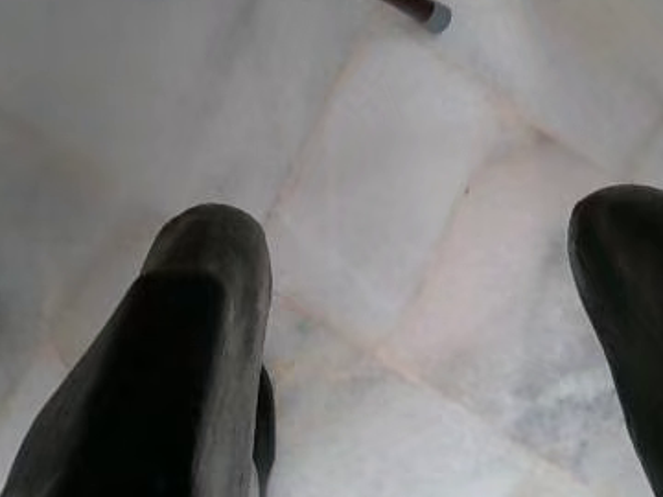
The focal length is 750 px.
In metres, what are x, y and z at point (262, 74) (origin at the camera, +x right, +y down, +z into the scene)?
(-0.063, -0.158, 0.670)

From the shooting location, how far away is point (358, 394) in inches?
26.24

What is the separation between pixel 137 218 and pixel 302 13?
24.0 centimetres

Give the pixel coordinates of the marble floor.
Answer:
[105, 118]

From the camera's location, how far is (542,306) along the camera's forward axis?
26.63 inches

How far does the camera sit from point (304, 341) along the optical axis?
666 millimetres

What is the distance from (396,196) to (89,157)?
10.96 inches

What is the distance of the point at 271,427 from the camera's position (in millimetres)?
659

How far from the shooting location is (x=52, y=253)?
65.6cm

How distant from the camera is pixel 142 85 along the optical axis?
66.4 cm

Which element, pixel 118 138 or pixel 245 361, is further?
pixel 118 138

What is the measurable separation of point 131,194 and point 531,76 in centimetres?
38.1

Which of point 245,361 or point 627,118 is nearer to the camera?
point 245,361

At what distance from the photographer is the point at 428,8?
643 millimetres

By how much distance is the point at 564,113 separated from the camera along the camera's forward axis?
68.4 cm

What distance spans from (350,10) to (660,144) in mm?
314

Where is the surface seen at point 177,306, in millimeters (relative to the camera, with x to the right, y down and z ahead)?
(-15, 6, 72)

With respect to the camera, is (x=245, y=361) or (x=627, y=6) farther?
(x=627, y=6)
